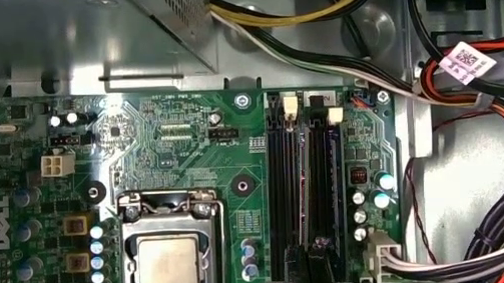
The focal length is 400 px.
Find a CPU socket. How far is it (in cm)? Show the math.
Pixel: (173, 234)
Edges: (121, 259), (224, 253)
Apparent size = sqrt((224 - 121)^2 + (259 - 253)^2) = 103 px
Physical size ≈ 5.0 cm
Depth = focal length * physical size / apparent size = 400 * 5.0 / 103 = 19.4 cm
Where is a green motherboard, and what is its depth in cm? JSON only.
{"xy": [90, 192], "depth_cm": 19.8}
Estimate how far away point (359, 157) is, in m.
0.20
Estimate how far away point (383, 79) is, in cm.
19.9
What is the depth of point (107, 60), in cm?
15.1
